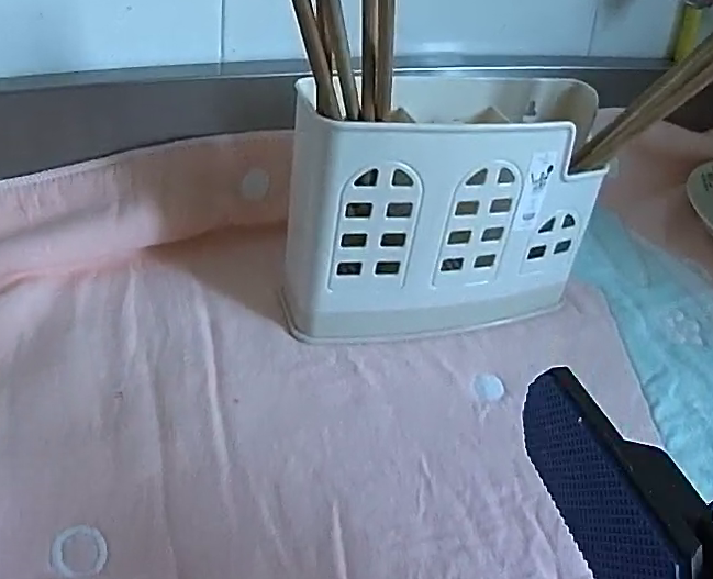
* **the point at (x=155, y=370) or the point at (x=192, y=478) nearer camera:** the point at (x=192, y=478)
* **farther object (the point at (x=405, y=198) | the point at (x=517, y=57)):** the point at (x=517, y=57)
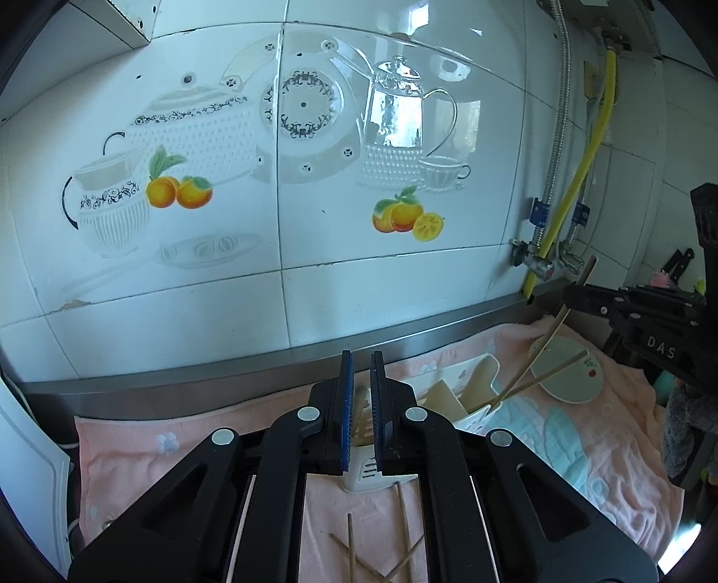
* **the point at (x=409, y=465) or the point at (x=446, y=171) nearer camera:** the point at (x=409, y=465)
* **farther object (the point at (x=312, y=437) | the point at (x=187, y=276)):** the point at (x=187, y=276)
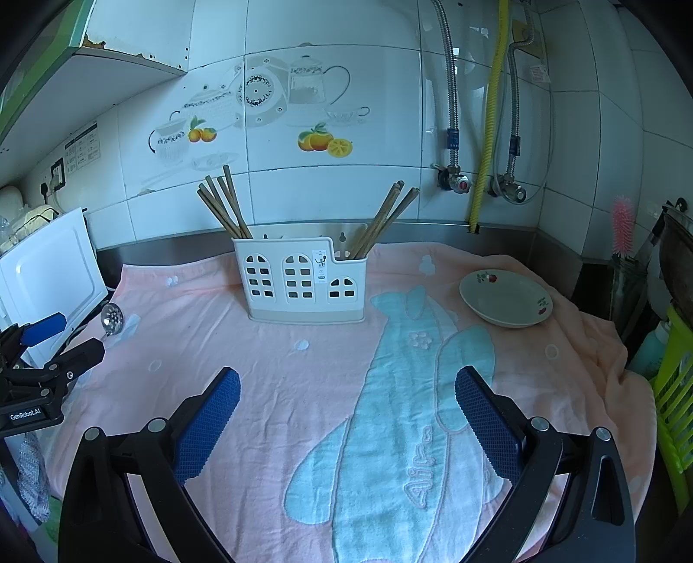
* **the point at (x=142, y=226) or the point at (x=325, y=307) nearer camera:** the point at (x=325, y=307)
